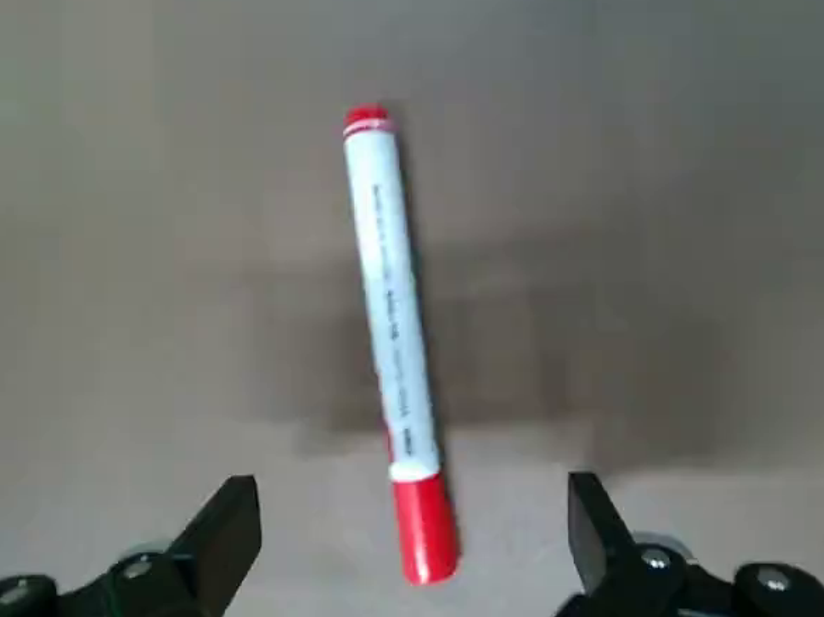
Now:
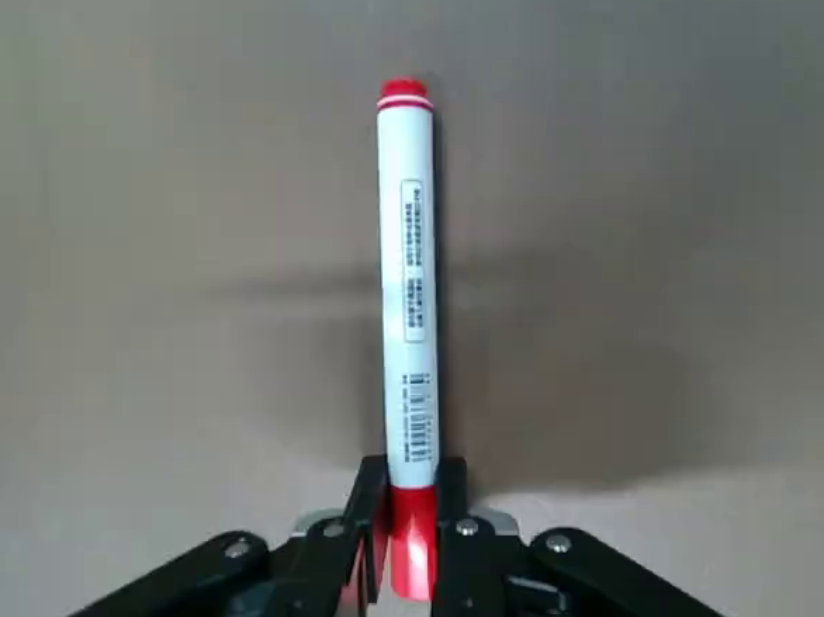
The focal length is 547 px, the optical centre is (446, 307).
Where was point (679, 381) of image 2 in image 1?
[611, 376]
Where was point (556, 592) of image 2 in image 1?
on the gripper
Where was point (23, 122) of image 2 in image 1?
[21, 161]
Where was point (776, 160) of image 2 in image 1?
[691, 171]
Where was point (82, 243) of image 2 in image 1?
[75, 268]
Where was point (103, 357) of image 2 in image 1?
[95, 371]
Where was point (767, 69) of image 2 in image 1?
[679, 89]
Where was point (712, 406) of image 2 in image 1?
[641, 398]
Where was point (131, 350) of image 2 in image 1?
[120, 364]
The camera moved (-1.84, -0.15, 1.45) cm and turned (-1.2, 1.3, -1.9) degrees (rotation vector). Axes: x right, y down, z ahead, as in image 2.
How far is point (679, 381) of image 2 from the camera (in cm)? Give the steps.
Same point in image 1: (611, 376)
Lens distortion: small
Without the rotation = (611, 376) rotated by (1.2, -1.3, 1.9) degrees = (595, 369)
Parallax in x = 595 - 679 = -84 px
Pixels from centre = 595 - 446 = 149 px
Depth = (focal length × move right - pixels from centre × move ahead) / parallax = (547 × (-1.84) - 149 × 1.45) / (-84) = (-1006.48 - 216.05) / (-84) = -1222.53 / (-84) = 14.6 cm
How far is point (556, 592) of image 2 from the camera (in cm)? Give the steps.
Same point in image 1: it moves with the camera, so can't triangulate
Depth ≈ 9.8 cm
